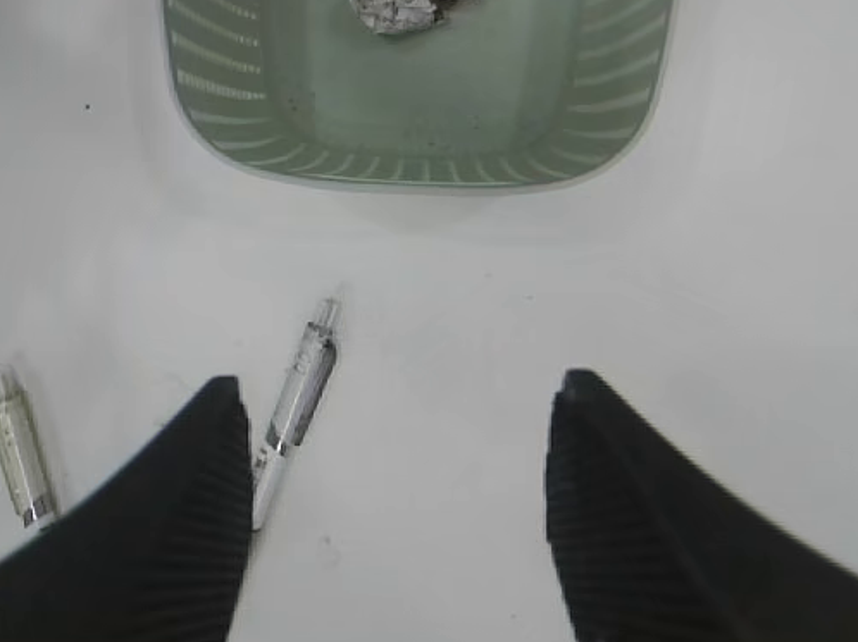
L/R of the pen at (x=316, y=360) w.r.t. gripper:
left
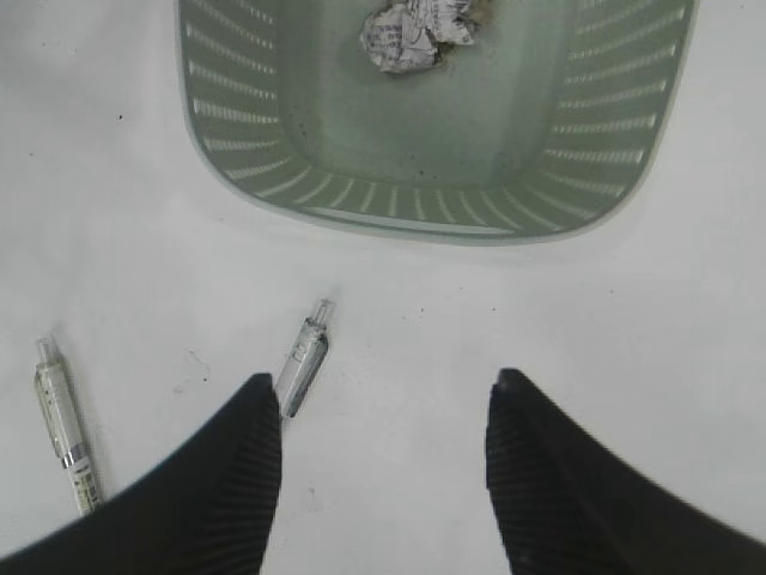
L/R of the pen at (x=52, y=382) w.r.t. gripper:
left
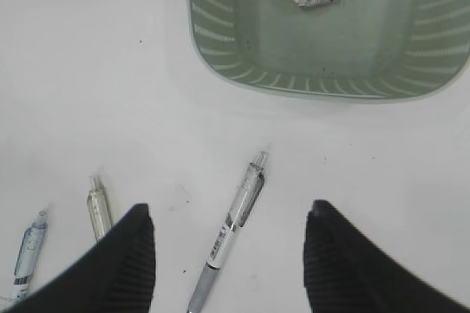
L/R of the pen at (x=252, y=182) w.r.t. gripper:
right
